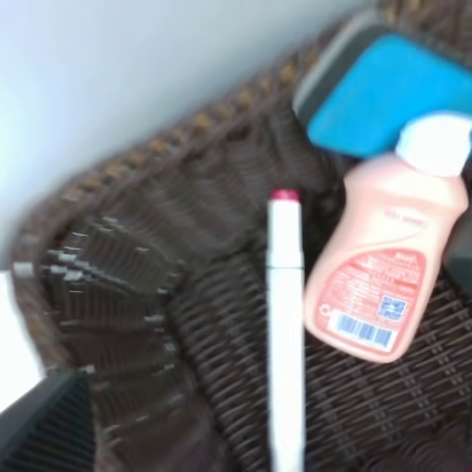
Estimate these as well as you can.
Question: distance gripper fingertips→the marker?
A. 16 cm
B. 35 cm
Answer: A. 16 cm

